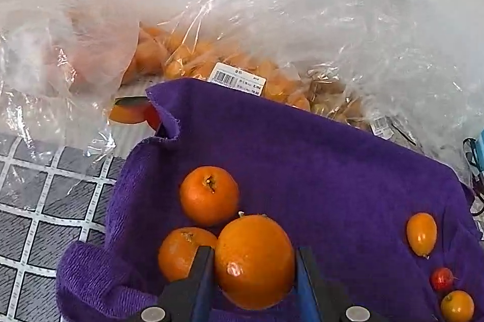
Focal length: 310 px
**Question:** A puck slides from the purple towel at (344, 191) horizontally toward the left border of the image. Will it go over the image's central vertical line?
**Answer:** yes

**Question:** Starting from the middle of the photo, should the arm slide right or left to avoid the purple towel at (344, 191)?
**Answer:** left

